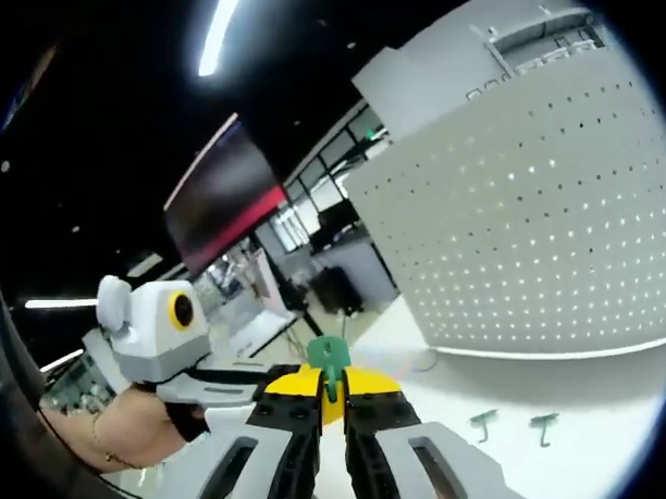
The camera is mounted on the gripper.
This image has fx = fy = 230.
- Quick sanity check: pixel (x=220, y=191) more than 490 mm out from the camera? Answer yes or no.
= yes
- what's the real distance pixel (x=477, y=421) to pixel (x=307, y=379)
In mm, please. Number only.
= 302
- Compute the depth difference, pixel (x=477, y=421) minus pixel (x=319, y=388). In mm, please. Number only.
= 121
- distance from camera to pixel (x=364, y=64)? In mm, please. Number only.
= 2299
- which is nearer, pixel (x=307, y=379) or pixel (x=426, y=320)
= pixel (x=307, y=379)
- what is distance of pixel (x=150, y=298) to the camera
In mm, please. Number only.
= 110
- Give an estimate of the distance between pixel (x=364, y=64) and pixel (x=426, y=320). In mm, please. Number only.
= 3222
